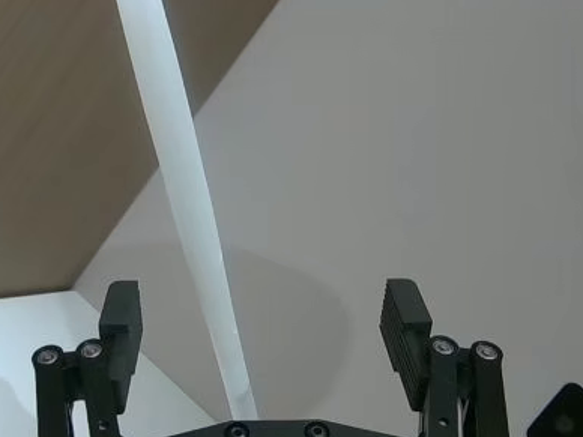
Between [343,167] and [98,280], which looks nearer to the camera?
[343,167]

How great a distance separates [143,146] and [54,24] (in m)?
0.269

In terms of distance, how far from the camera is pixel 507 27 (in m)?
0.642

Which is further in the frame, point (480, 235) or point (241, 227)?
point (241, 227)

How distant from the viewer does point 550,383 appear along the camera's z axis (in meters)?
0.610

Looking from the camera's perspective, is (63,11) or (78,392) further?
(63,11)

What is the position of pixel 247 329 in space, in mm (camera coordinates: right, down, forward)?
(-54, 133, 718)

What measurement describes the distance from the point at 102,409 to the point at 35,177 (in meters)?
0.470

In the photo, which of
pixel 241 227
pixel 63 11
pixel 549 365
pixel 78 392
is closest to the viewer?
pixel 78 392

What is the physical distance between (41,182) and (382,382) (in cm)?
41.8

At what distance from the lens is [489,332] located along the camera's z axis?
632 mm

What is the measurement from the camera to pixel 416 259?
658 mm

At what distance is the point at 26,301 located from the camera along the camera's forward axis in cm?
69.0

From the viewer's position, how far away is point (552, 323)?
2.012ft

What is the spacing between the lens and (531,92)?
630mm

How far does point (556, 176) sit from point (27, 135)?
51.7 cm

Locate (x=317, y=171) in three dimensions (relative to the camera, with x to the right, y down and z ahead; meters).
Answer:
(0.030, -0.055, 0.699)

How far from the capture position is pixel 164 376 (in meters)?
0.754

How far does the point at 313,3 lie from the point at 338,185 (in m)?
0.228

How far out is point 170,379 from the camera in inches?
29.67

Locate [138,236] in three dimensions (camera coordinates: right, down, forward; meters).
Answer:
(-0.202, 0.023, 0.773)

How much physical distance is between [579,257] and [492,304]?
9.5cm

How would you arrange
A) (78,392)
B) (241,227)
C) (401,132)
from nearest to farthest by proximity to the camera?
(78,392) < (401,132) < (241,227)
